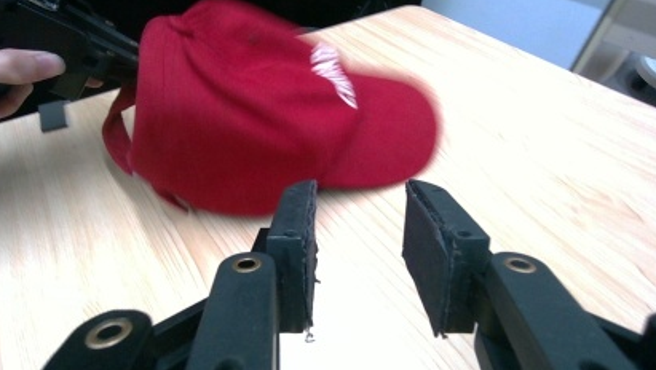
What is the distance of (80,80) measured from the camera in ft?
0.809

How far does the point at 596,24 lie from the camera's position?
110.1cm

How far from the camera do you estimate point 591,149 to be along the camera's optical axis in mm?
325

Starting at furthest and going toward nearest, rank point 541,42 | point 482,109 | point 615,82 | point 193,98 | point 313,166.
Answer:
point 615,82, point 541,42, point 482,109, point 313,166, point 193,98

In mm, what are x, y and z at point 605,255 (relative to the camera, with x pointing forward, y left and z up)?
(244, -198, -51)

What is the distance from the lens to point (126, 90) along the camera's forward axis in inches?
10.81

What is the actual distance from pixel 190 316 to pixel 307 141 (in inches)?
7.01

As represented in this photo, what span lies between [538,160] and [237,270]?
32.5cm

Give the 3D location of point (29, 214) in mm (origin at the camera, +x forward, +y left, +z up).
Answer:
(254, 218, -22)

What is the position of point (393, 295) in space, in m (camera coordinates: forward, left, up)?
(0.220, -0.042, -0.071)

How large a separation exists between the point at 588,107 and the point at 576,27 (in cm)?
103.2

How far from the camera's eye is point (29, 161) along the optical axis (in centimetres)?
29.1

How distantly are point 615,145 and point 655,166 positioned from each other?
35mm

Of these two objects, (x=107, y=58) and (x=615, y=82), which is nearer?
(x=107, y=58)

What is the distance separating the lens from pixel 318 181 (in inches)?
10.07

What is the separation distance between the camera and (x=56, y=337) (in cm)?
19.6

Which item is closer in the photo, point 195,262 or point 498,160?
point 195,262

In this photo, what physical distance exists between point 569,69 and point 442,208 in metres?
1.459

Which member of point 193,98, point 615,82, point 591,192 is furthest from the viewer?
point 615,82

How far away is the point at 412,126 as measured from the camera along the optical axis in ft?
0.999

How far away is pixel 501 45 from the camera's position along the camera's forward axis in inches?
18.73

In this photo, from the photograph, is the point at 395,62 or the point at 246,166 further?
the point at 395,62

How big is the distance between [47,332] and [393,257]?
0.212 metres
